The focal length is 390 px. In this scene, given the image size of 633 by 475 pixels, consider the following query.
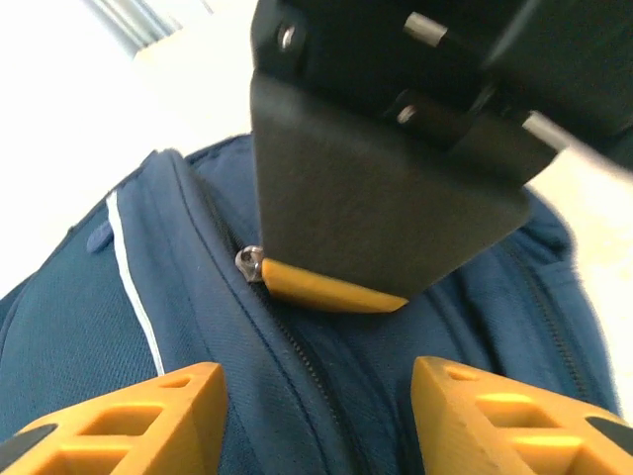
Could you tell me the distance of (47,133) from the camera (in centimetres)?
59.1

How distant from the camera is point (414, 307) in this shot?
12.2 cm

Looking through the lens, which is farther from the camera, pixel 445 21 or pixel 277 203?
pixel 277 203

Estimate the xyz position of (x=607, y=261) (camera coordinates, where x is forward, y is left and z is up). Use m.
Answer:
(0.173, -0.133, -0.011)

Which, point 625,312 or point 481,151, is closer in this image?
point 481,151

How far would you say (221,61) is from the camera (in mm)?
466

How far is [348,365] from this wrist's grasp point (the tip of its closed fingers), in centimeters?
1.8

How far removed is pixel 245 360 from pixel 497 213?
2.72 inches

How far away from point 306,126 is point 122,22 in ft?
2.463

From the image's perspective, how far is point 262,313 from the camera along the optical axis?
0.343 ft

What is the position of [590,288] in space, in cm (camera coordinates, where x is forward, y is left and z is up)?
(17.2, -12.4, -2.3)

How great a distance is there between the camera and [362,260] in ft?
0.280

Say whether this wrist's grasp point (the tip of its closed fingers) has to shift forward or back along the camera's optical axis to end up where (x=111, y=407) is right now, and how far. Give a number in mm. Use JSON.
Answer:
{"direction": "back", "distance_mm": 22}

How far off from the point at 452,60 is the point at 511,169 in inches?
0.97

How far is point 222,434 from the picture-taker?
9.2cm

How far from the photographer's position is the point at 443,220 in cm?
7.6

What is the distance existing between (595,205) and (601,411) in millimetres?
157

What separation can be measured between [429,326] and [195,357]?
73mm

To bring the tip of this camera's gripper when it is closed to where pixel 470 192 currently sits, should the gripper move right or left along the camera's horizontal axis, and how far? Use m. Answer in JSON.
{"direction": "right", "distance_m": 0.027}

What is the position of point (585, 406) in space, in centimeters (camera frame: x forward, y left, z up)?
(6.6, -4.7, -2.9)

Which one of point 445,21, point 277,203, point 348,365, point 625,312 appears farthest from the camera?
point 625,312

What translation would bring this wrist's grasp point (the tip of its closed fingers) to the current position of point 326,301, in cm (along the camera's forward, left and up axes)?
(0.6, -0.2, 1.8)

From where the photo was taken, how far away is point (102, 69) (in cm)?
67.3

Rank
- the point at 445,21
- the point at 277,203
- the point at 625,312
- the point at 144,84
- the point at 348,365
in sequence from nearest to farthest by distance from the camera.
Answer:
the point at 445,21 → the point at 277,203 → the point at 348,365 → the point at 625,312 → the point at 144,84

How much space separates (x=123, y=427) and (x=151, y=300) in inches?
2.65

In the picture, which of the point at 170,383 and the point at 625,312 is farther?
the point at 625,312

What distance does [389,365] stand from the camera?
0.365ft
